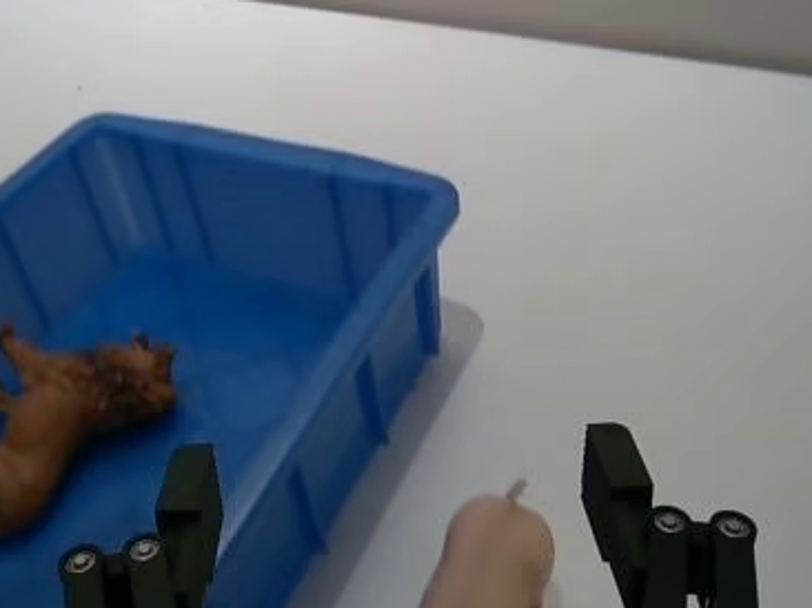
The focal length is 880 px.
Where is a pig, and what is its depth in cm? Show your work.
Location: (495, 566)
Edge pixels: (443, 555), (548, 575)
Size in pixels = √((548 − 443)² + (575 − 555)²) = 107 px
Actual size ≈ 3.0 cm
Distance from the camera = focal length × actual size / size in pixels = 880 × 3.0 / 107 = 24.7 cm
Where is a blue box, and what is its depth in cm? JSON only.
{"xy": [278, 258], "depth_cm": 38.0}
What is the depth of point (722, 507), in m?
0.29
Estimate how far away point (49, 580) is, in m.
0.29
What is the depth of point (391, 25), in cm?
56.6
